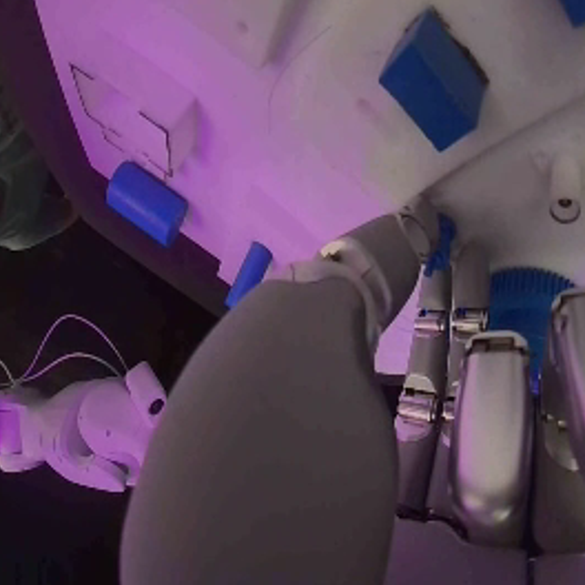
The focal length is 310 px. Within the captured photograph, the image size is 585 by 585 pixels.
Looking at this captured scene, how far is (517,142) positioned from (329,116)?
61mm

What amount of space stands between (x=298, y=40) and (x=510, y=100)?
65 mm

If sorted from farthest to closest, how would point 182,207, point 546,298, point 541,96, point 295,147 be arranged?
1. point 182,207
2. point 295,147
3. point 546,298
4. point 541,96

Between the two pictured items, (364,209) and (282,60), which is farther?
(364,209)

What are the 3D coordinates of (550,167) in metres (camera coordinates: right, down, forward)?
(0.073, -0.033, 0.064)

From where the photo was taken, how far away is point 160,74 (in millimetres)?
128

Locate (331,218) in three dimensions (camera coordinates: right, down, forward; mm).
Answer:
(19, -31, 153)

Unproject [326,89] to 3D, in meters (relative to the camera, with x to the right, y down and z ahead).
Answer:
(0.009, -0.053, 0.090)

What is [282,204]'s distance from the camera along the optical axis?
16.8 cm

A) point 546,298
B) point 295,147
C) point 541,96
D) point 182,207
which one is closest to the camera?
point 541,96

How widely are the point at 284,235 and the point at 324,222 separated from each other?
0.03m

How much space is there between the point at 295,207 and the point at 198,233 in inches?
5.52

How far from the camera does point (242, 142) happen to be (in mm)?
144

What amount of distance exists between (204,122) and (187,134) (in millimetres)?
10

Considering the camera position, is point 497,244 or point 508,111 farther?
point 497,244

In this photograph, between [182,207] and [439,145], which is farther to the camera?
[182,207]

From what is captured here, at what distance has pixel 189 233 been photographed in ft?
0.93

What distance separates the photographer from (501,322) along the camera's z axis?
0.11 m

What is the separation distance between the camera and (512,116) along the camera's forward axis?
5.8cm

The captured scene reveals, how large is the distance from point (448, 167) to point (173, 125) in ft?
0.39

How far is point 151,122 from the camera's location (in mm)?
127

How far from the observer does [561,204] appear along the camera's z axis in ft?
0.19

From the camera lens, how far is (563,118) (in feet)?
0.17
